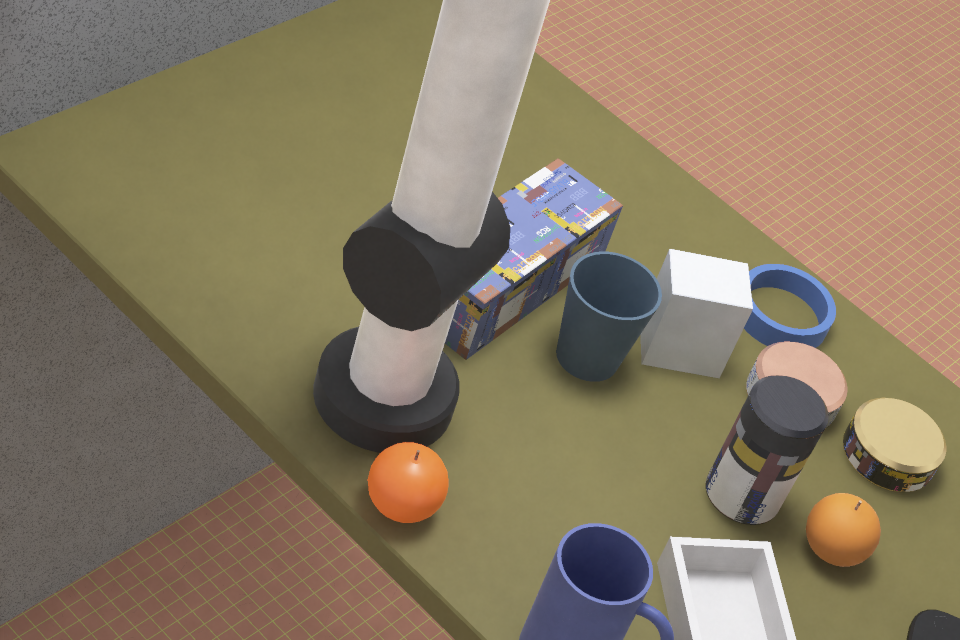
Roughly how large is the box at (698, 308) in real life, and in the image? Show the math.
Physical size ≈ 10.7 cm
Edge pixels: (686, 371), (709, 256)
Size in pixels = √((709 - 686)² + (371 - 256)²) = 117 px
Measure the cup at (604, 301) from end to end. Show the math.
Physical size ≈ 11.1 cm
Edge pixels: (563, 366), (633, 259)
Size in pixels = √((633 - 563)² + (366 - 259)²) = 128 px
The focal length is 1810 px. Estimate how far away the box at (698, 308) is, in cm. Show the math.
Depth = focal length × physical size / size in pixels = 1810 × 10.7 / 117 = 165.5 cm
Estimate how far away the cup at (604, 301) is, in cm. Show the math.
Depth = focal length × physical size / size in pixels = 1810 × 11.1 / 128 = 157.0 cm
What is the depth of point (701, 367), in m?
1.61
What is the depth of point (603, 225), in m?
1.64
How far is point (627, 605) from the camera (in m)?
1.28
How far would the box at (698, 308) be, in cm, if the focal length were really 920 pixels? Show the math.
Depth = focal length × physical size / size in pixels = 920 × 10.7 / 117 = 84.1 cm
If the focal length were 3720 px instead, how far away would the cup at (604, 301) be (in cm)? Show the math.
Depth = focal length × physical size / size in pixels = 3720 × 11.1 / 128 = 322.6 cm
